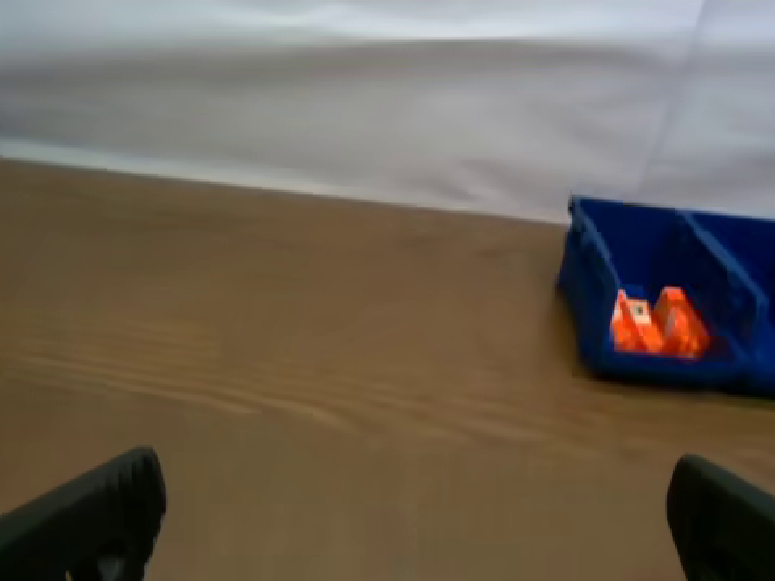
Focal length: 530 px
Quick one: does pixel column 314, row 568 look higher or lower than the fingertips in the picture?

Lower.

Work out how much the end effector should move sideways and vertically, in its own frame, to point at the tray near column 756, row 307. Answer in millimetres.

Right: 213 mm / down: 85 mm.

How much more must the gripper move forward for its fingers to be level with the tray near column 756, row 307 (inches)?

Around 9.5 in.

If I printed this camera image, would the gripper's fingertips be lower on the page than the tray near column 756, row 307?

Yes.

